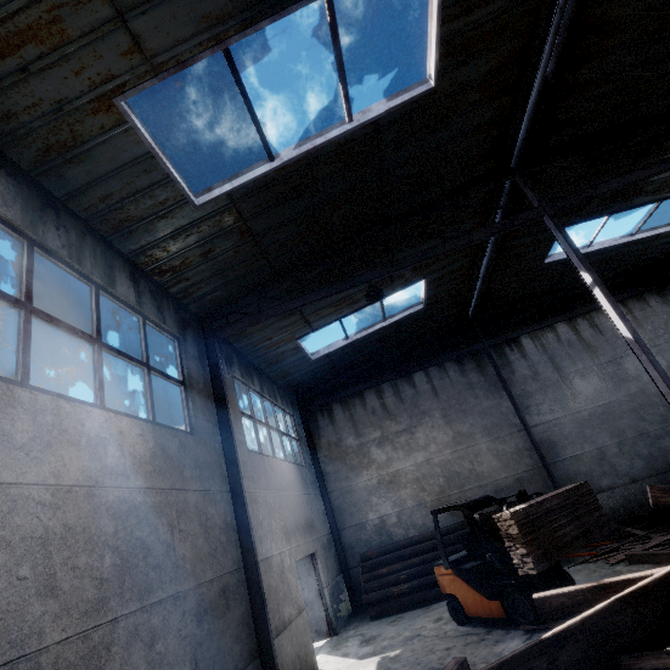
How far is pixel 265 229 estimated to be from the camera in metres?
7.67

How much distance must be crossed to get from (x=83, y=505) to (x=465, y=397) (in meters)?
13.7

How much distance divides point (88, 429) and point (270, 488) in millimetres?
6015

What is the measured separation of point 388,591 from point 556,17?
534 inches

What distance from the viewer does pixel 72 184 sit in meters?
5.45

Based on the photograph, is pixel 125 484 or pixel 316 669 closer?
pixel 125 484

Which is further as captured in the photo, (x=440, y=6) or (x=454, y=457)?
(x=454, y=457)

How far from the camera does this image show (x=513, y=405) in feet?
48.5

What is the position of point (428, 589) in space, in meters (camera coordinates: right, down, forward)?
(2.69, 7.39, 11.17)

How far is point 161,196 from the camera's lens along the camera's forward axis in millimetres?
6167

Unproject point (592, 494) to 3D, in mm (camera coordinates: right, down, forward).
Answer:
(5293, 3296, 8097)

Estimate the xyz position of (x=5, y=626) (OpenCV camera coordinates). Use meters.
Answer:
(-2.58, 2.28, 2.90)

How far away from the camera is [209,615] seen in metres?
5.42

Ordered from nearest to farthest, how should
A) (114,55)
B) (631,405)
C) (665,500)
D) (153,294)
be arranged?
(114,55)
(665,500)
(153,294)
(631,405)

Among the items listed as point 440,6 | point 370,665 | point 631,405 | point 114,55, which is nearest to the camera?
point 114,55

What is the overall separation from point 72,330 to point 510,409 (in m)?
14.3

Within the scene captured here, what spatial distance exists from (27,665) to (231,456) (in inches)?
189

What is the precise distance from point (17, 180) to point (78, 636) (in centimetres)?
519

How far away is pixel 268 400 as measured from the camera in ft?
41.0

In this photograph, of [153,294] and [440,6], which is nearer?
[440,6]

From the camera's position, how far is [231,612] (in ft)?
19.6

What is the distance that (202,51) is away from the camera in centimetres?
478

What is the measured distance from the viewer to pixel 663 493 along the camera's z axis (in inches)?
196
